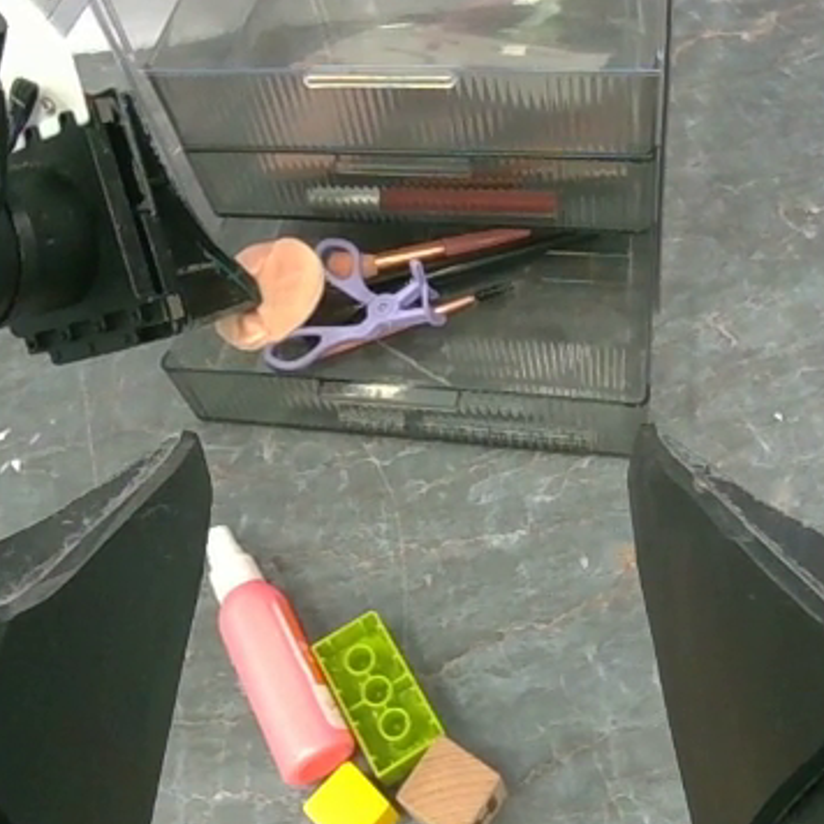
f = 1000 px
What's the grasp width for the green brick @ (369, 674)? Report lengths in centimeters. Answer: 3.2 cm
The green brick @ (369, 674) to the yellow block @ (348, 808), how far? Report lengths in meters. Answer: 0.055 m
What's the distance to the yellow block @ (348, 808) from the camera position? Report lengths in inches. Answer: 15.3 in
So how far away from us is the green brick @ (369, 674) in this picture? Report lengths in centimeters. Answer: 42.5 cm
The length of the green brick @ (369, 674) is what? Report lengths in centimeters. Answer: 6.8 cm
